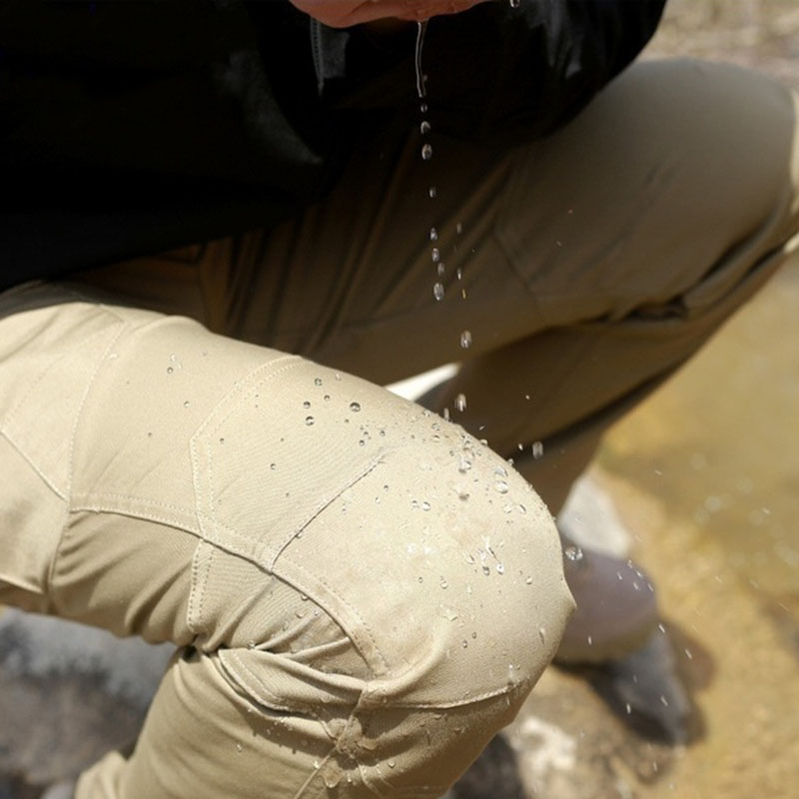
Determine the physical width of the gray shoe located at (605, 607). [m] Reply in plain English.
About 0.09 m, judging by the image.

Distance of the gray shoe located at (605, 607) from the lens? [m] Reply in plain English.
Maybe 1.66 m.

